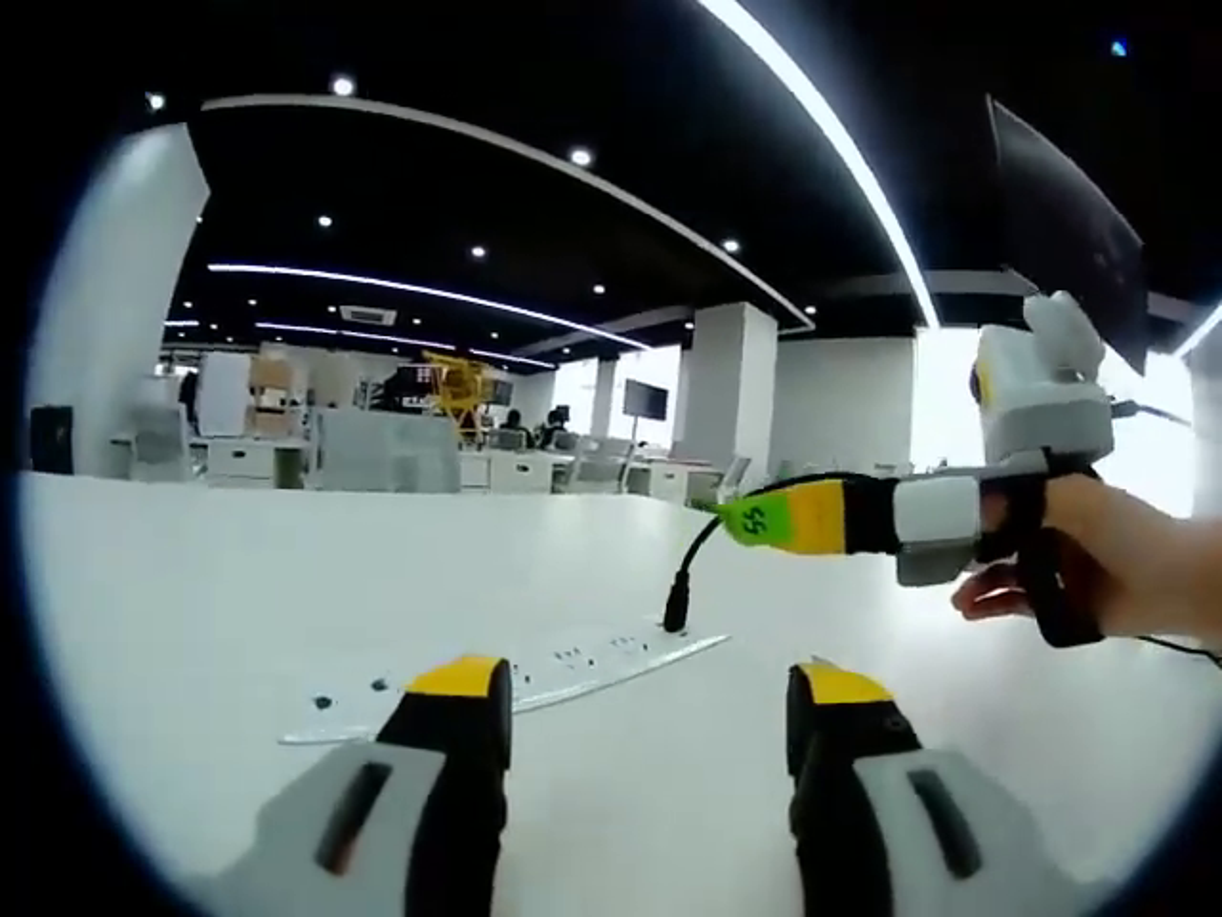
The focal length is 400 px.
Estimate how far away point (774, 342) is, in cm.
426.0
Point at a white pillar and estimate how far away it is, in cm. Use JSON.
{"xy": [732, 377], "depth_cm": 398.1}
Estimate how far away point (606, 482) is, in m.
2.618
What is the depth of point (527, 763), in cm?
12.9
